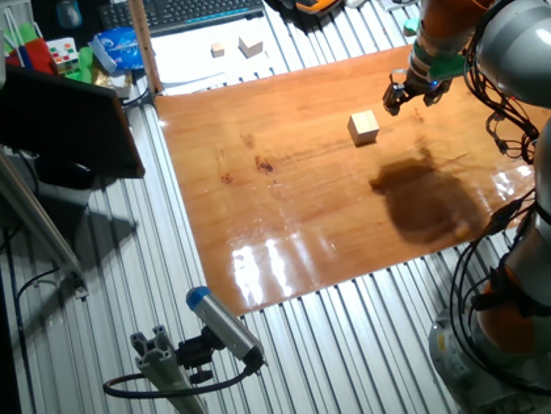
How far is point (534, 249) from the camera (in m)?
0.892
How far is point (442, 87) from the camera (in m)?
1.306
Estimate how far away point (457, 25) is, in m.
1.008
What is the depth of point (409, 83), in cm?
122.7
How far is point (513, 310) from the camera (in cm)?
93.1
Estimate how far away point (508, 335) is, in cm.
95.1
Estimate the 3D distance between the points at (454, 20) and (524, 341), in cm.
53.3
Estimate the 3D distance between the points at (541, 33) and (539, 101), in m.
0.096
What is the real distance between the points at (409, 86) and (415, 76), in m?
0.036
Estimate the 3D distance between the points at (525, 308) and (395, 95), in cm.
51.7
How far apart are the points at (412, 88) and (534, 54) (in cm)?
43.3
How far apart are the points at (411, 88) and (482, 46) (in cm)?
35.2
